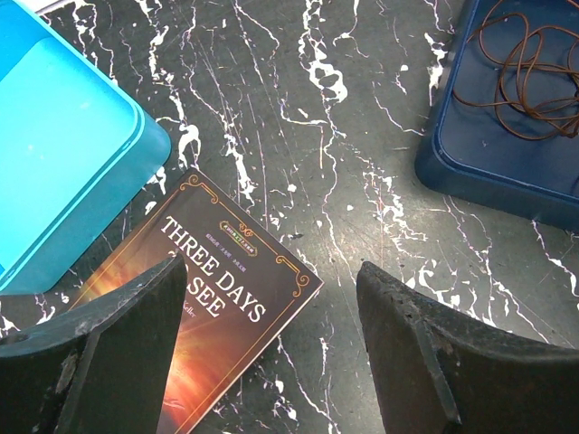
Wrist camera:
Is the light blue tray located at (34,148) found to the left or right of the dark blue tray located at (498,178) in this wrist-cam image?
left
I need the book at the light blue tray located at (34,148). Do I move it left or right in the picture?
left
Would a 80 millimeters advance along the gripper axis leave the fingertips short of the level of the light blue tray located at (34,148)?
yes
